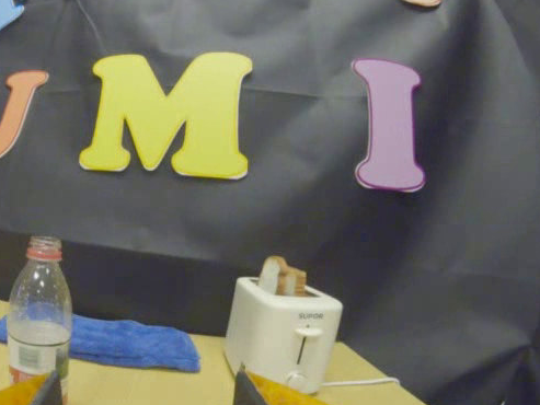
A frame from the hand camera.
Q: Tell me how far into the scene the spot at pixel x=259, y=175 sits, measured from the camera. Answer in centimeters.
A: 68.6 cm
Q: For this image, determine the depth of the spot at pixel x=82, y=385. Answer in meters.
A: 0.367 m
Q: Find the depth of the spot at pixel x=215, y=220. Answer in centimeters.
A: 67.5 cm
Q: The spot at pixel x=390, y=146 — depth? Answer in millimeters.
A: 668 mm
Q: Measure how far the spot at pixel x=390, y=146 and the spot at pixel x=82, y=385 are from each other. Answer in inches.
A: 27.7 in
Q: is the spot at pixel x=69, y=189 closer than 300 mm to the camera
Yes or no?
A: no
